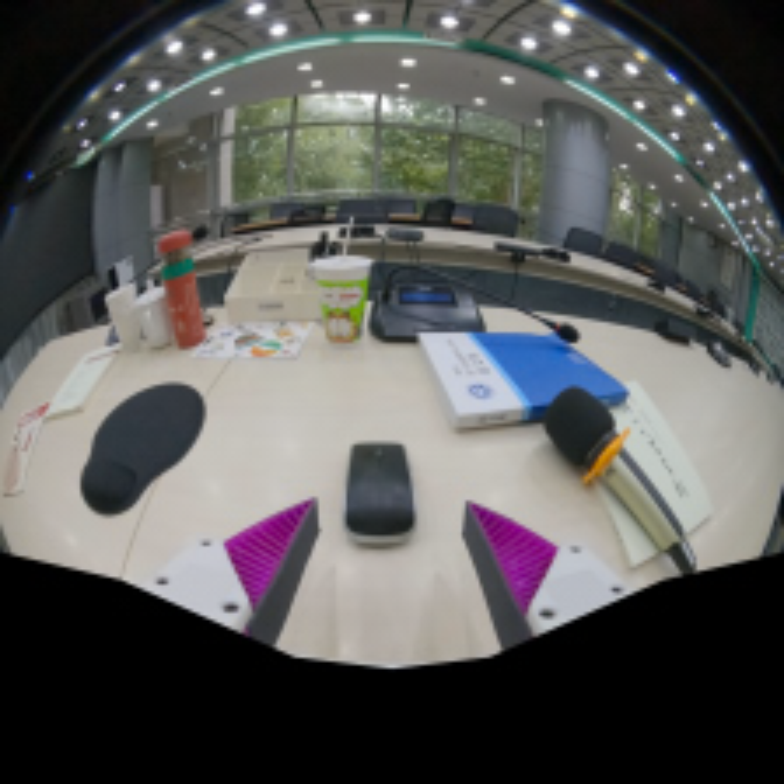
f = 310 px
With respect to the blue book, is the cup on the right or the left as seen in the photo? left
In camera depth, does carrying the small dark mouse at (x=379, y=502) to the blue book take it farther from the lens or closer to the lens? farther
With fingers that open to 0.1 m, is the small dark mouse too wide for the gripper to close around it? no
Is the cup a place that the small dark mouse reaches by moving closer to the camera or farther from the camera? farther
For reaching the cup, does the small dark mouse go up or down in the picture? up
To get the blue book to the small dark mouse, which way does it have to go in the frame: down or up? down
